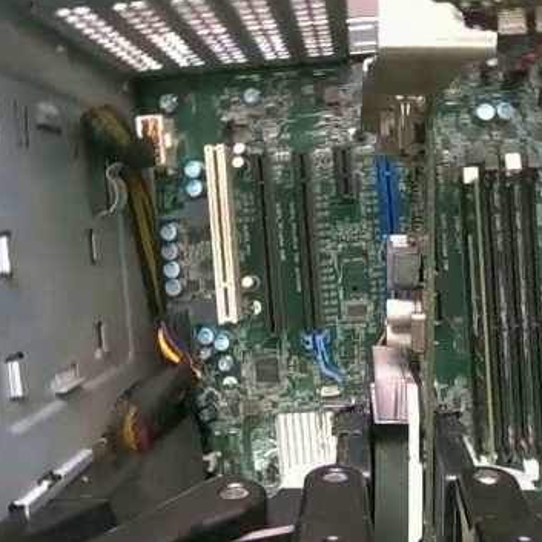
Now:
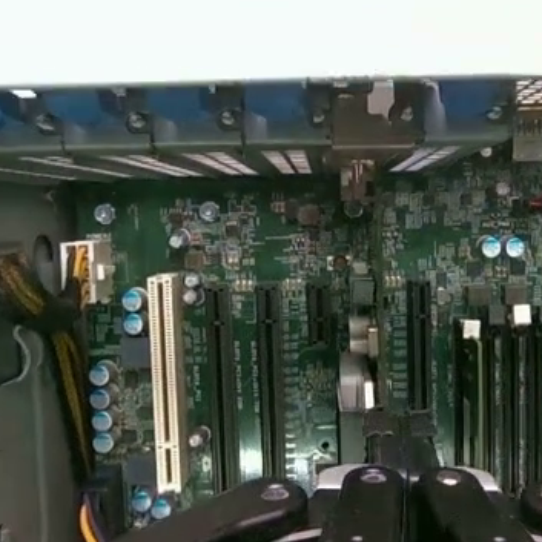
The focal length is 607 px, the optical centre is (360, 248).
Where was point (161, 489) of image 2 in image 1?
[222, 320]
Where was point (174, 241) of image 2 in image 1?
[224, 119]
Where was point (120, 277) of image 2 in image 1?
[182, 152]
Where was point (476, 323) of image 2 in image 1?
[474, 169]
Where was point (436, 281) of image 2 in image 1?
[442, 145]
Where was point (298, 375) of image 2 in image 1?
[330, 229]
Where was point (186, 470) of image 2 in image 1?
[240, 311]
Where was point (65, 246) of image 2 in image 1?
[140, 119]
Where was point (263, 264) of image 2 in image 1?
[297, 138]
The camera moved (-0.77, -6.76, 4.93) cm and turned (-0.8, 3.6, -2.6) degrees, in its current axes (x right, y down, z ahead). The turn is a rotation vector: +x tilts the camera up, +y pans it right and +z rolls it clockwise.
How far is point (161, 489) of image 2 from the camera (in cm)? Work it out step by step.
In image 1: (222, 320)
Lens distortion: small
With the camera's turn undone = (222, 320) rotated by (0.8, -3.6, 2.6) degrees = (179, 305)
Shift in y = 305 - 489 = -184 px
Pixels from centre = 305 - 248 = 57 px
Depth = (focal length * move down - pixels from centre * move ahead) / shift = (607 * (-6.76) - 57 * 4.93) / (-184) = (-4103.32 - 281.01) / (-184) = -4384.33 / (-184) = 23.8 cm
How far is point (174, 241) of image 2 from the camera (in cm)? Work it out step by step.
In image 1: (224, 119)
Lens distortion: small
With the camera's turn undone = (224, 119) rotated by (0.8, -3.6, 2.6) degrees = (189, 101)
Shift in y = 101 - 241 = -140 px
Pixels from centre = 101 - 248 = -147 px
Depth = (focal length * move down - pixels from centre * move ahead) / shift = (607 * (-6.76) - (-147) * 4.93) / (-140) = (-4103.32 - (-724.71)) / (-140) = -3378.61 / (-140) = 24.1 cm
